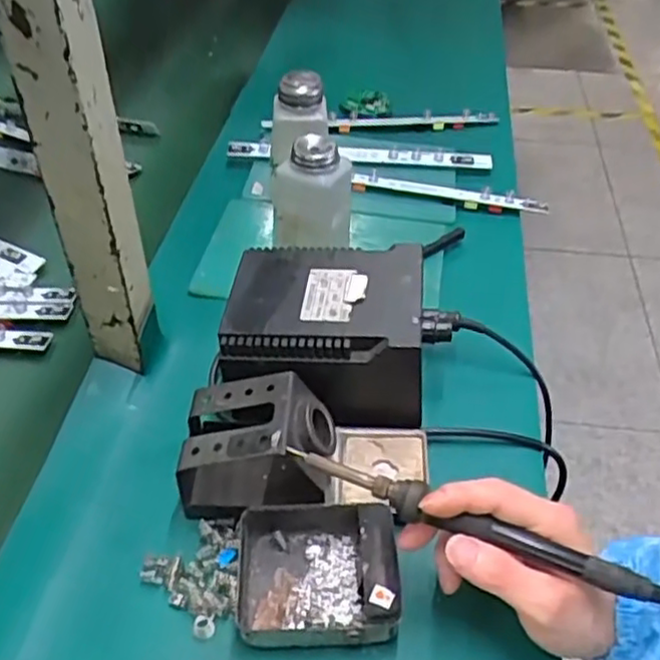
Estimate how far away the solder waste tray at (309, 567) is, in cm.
41.9
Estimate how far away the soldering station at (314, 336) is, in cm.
52.6
